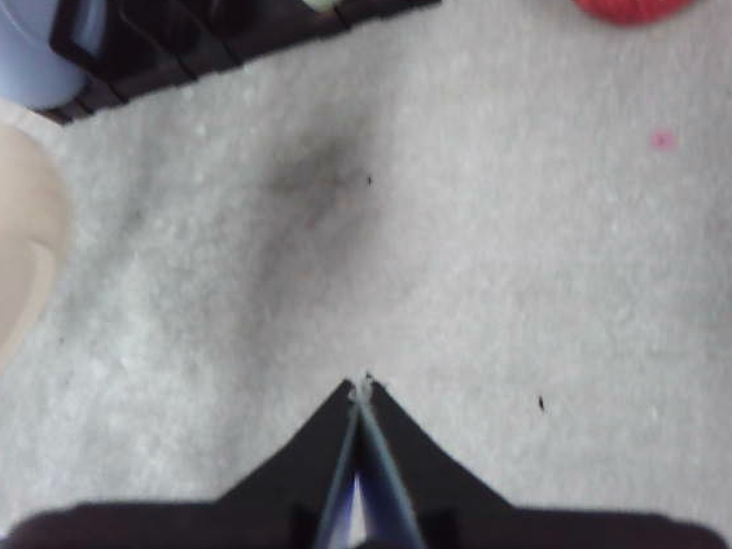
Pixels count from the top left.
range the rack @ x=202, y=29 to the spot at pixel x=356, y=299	0.24 metres
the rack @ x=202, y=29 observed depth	0.43 metres
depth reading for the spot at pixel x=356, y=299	0.34 metres
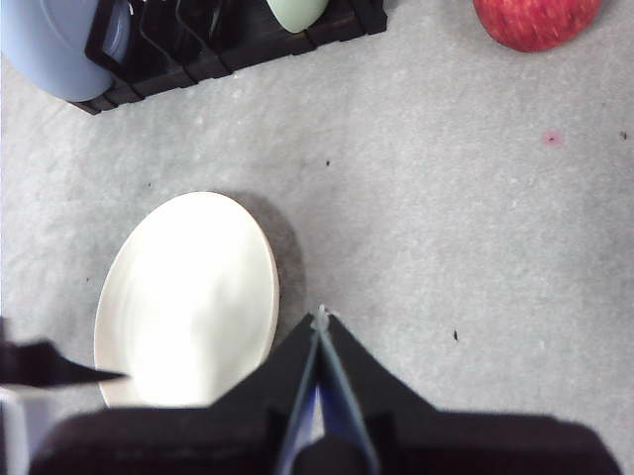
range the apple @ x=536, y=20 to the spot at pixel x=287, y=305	0.25 metres
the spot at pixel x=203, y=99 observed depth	0.46 metres
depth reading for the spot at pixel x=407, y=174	0.32 metres
